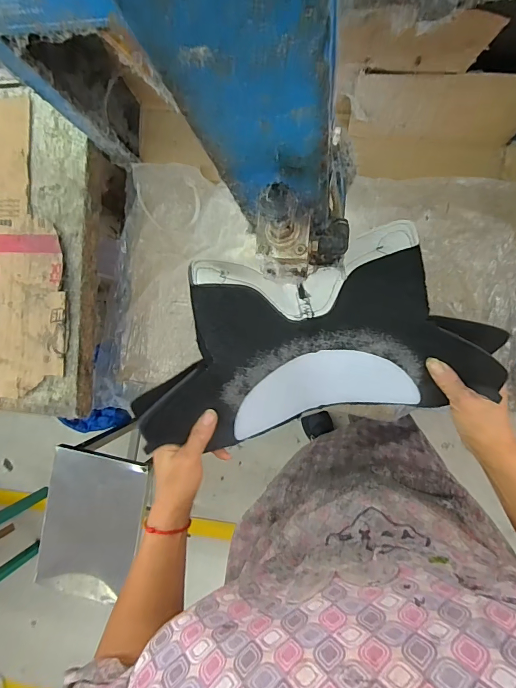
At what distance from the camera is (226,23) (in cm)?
10.7

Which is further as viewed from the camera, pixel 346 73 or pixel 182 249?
pixel 182 249

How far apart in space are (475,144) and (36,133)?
675 millimetres

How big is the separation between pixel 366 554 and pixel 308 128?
30.1 centimetres

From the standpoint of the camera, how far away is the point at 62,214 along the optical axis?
0.593m

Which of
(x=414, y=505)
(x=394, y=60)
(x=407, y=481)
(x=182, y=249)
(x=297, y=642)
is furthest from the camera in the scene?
(x=182, y=249)

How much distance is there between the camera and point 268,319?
42.1cm

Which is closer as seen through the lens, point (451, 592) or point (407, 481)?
point (451, 592)

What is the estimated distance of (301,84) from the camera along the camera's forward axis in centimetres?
12.9

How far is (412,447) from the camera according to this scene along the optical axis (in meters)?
0.689

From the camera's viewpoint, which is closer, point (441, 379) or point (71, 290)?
point (441, 379)

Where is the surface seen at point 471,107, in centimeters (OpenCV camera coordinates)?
(29.2, -32.3, 51.0)

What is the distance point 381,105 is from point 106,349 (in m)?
0.589

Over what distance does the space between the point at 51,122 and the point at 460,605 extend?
0.763 meters

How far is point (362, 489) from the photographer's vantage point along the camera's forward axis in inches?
16.20

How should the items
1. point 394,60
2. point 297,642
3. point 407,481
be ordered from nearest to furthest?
point 297,642 → point 394,60 → point 407,481

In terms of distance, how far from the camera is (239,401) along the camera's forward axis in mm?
405

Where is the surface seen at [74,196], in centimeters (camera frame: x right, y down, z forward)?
(-28.3, -22.8, 58.9)

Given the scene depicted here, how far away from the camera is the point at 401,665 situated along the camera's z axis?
0.193 meters

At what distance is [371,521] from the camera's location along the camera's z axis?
35.7 centimetres

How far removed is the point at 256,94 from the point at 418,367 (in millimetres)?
347

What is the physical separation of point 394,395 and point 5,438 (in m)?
1.499

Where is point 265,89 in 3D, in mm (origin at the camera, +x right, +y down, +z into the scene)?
(3, -90, 134)
